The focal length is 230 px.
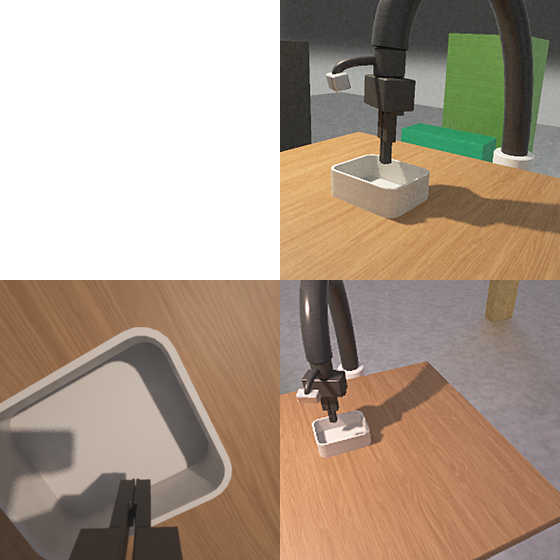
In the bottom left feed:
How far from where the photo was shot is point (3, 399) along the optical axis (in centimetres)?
17.5

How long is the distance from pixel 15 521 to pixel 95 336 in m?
0.129

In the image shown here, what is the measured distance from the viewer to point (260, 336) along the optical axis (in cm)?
15.4

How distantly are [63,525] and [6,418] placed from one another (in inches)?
3.54

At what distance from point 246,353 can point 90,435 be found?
0.415ft

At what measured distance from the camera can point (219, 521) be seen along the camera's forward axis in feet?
0.626

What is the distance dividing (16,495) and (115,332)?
4.98 inches

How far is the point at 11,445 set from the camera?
17.4 cm

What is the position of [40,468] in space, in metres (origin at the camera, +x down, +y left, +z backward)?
(0.038, 0.078, -0.185)

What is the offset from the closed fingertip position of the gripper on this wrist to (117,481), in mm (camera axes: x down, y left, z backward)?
(9, 16, -48)

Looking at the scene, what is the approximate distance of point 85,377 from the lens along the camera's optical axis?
16.5 centimetres

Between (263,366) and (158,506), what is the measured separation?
0.121 metres

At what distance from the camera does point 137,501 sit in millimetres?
112

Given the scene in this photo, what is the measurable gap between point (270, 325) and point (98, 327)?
0.384ft

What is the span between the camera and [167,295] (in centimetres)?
15.1

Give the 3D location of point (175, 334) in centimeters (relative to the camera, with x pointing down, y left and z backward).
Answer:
(-5.8, -2.4, -15.7)

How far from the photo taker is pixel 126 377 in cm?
16.3

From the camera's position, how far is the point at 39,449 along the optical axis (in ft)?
0.592

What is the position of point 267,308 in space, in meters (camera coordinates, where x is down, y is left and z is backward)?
(-0.074, -0.085, -0.149)
